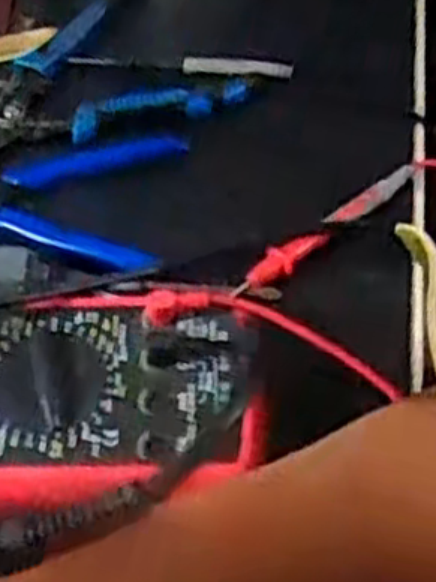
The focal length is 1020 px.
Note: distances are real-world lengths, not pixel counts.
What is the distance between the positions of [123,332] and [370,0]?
0.381 m

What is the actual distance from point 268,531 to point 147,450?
0.248ft

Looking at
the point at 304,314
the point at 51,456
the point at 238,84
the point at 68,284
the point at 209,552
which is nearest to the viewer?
the point at 209,552

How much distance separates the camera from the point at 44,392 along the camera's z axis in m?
0.398

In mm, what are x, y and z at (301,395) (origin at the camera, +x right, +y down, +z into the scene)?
(32, 39, 405)

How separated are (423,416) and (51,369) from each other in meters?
0.142

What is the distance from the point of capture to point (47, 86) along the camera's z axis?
0.539 metres

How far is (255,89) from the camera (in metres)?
0.537

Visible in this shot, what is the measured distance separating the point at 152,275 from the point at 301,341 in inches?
3.07

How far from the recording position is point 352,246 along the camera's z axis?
0.465m

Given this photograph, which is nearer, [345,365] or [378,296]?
[345,365]

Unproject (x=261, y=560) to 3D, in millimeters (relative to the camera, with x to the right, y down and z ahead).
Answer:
(13, 80, 322)

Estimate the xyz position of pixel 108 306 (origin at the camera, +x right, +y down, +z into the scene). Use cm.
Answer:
(-4.5, 0.6, 42.4)

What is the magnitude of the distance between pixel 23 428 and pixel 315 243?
156 millimetres

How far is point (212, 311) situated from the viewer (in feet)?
1.360

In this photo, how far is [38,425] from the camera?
1.281ft

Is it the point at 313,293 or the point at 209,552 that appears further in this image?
the point at 313,293

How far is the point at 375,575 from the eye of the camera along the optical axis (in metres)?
0.333

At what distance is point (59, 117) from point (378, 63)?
309 mm

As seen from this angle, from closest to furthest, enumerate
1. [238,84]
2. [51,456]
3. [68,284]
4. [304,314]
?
[51,456] → [68,284] → [304,314] → [238,84]

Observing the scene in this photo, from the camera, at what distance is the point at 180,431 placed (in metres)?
0.392

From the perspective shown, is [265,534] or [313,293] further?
[313,293]

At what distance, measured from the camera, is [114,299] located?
42.8 centimetres
